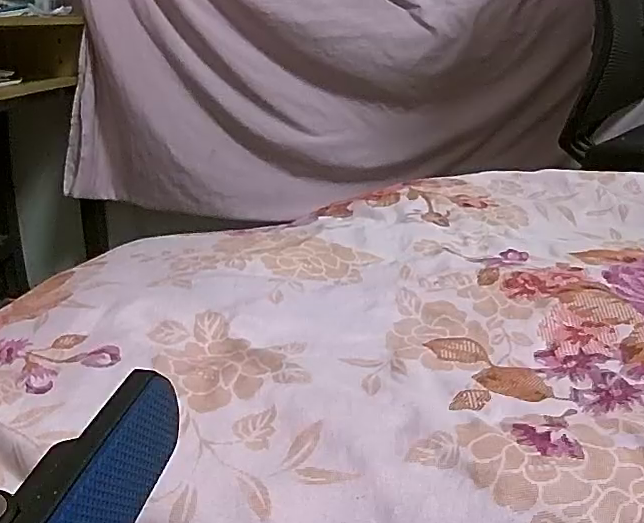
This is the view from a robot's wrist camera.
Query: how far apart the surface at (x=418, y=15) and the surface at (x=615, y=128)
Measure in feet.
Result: 1.6
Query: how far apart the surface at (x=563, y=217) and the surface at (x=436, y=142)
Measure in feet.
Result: 2.6
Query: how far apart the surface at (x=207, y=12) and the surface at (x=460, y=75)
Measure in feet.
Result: 1.8
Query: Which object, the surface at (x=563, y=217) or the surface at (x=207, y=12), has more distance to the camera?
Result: surface at (x=207, y=12)
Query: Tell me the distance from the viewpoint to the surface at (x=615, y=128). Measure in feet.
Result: 4.0
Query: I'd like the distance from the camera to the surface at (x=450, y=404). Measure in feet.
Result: 0.9
